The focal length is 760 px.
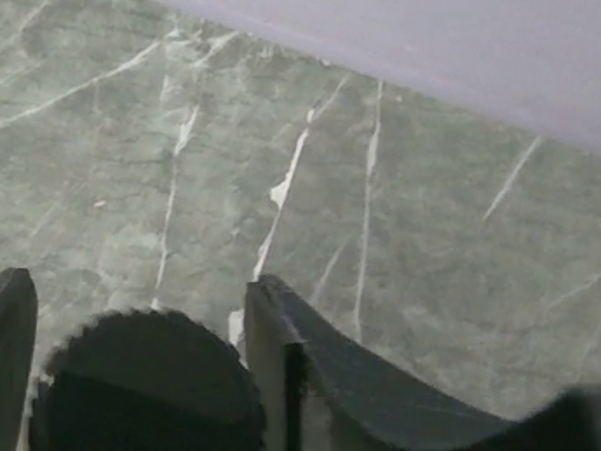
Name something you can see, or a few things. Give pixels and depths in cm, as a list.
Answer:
- black cap [148,434]: 8.6 cm

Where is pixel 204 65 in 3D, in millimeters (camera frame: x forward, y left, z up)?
(413, 53, 89)

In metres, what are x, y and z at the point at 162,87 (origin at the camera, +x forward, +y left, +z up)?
(0.401, 0.075, 0.074)

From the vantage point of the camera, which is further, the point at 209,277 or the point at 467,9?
the point at 467,9

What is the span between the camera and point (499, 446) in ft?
0.14

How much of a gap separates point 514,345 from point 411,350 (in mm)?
52

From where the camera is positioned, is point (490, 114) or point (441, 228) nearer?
point (441, 228)

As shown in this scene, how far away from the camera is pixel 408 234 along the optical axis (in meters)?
0.40

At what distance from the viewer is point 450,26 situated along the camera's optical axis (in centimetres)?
39.9

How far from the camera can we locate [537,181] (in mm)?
431

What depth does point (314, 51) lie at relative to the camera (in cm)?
43.1

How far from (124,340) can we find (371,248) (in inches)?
12.05

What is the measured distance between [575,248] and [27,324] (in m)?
0.34

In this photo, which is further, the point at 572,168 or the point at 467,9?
the point at 572,168

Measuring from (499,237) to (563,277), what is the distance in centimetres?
3.7

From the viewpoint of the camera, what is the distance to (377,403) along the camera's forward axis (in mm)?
85

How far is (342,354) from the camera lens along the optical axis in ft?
0.34

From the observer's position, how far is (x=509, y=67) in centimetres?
41.3
